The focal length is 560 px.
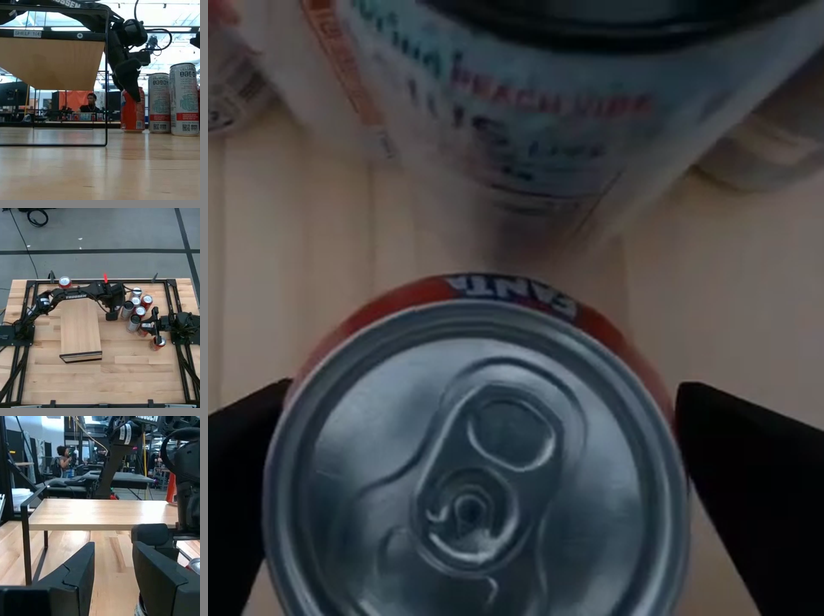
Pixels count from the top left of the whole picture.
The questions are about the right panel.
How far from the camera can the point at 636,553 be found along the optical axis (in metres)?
0.084

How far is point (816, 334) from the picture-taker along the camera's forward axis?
0.195 meters

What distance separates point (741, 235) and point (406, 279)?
0.114 m

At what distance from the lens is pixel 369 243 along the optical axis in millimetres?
189

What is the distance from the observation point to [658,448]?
85 mm

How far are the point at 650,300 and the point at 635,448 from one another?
11.3 centimetres

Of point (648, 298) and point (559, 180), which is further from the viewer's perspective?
point (648, 298)

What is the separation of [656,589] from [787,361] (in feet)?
0.433

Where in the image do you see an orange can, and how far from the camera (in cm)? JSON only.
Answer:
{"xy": [477, 471], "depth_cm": 8.3}

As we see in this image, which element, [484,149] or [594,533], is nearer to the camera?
[484,149]

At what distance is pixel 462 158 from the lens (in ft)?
0.222

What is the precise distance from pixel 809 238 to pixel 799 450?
0.451ft

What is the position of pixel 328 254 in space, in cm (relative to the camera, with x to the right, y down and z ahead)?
(-6.6, -1.9, 18.8)

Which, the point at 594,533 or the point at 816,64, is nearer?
the point at 594,533

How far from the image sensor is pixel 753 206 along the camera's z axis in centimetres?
19.7

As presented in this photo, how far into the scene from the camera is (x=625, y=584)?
0.276 ft

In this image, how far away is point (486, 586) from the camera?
8.2 centimetres

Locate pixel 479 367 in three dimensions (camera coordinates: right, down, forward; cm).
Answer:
(-0.6, 0.9, 8.4)
